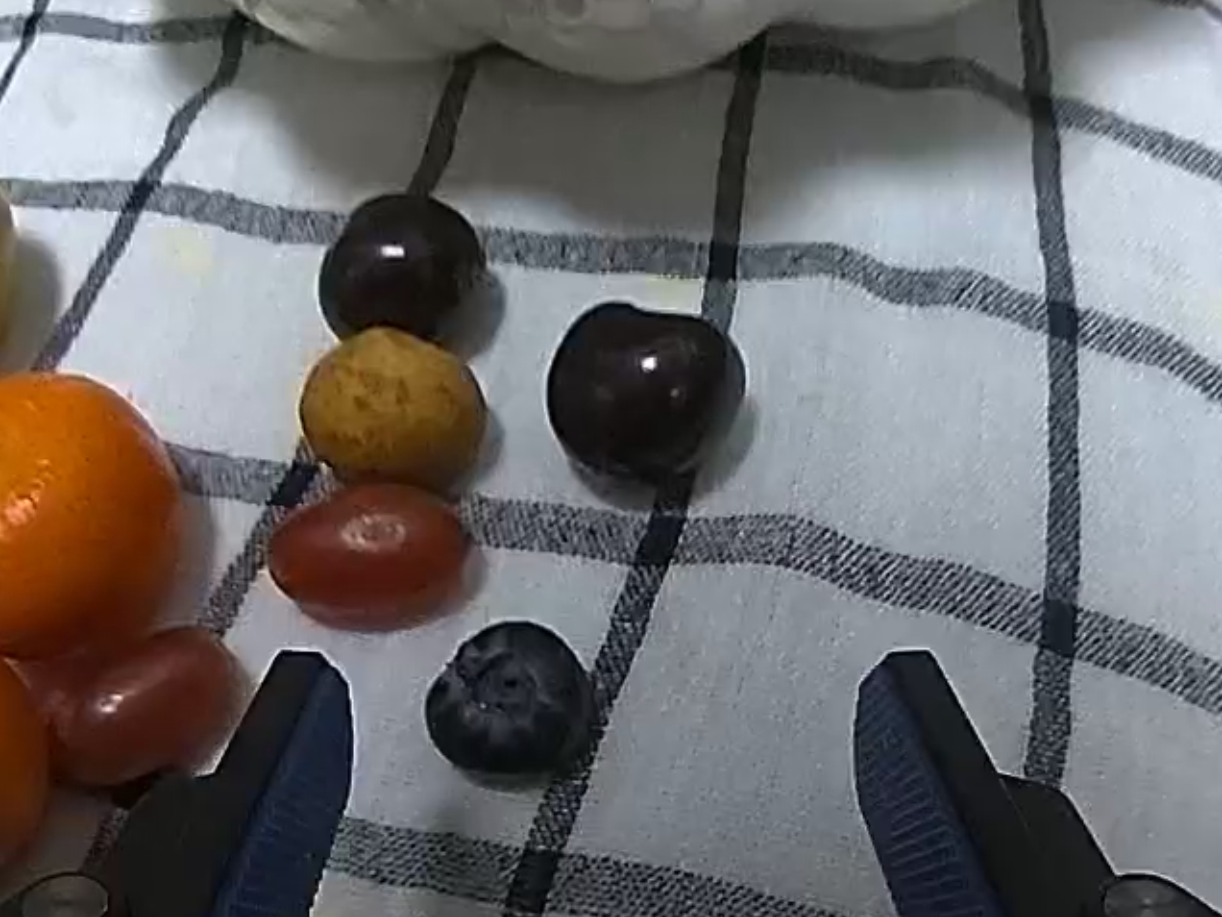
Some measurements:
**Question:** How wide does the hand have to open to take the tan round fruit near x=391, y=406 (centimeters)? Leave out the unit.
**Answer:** 2.9

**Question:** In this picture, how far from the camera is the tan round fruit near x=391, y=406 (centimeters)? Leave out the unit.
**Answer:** 17.0

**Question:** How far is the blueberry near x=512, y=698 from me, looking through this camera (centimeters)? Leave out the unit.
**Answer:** 15.1

